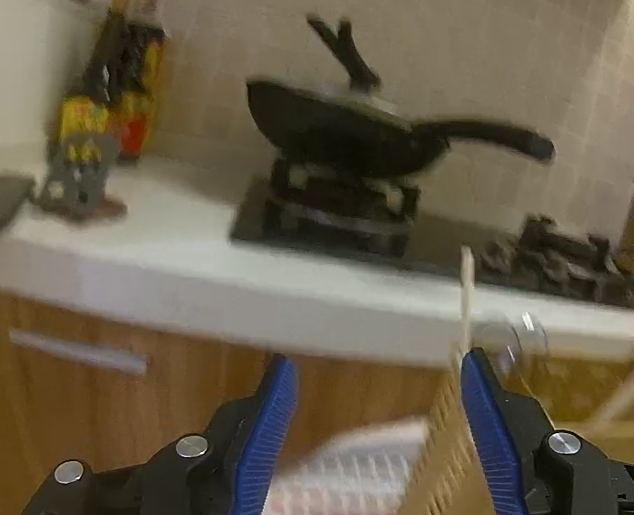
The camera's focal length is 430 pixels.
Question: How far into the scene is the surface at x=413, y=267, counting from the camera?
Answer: 17.6 in.

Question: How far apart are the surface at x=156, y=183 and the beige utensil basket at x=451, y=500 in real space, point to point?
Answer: 21.3 in.

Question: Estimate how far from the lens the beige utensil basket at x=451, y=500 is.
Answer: 6.5 in.

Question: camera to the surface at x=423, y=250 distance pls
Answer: 20.7 in.

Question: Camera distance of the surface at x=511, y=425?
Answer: 3.0 in.

